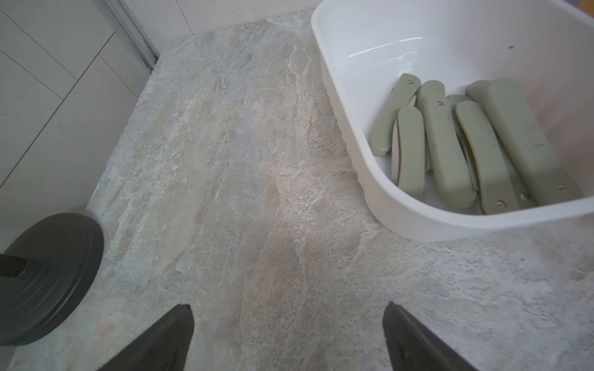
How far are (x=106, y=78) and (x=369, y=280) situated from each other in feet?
1.441

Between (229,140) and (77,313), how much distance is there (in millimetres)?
199

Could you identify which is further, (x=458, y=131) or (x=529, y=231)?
(x=458, y=131)

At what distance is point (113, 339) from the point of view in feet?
0.535

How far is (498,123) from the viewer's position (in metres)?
0.155

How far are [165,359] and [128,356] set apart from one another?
1.5 cm

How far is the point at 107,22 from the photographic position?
327 millimetres

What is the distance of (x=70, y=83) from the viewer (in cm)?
27.5

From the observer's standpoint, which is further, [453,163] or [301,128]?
[301,128]

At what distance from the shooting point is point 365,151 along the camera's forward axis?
11.8 centimetres

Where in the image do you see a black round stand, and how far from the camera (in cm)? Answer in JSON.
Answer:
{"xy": [48, 276], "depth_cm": 18.0}

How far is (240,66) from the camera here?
0.973 feet

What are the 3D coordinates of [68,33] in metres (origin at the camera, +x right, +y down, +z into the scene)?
(-0.296, -0.202, 0.278)

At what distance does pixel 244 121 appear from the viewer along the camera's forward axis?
0.244 meters

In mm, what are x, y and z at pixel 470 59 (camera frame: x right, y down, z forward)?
(178, -124, 205)

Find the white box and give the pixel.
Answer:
(337, 79)

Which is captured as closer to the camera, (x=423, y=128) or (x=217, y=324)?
(x=217, y=324)

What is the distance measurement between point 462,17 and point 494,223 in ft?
0.746

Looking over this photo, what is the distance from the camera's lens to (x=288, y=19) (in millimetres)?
331
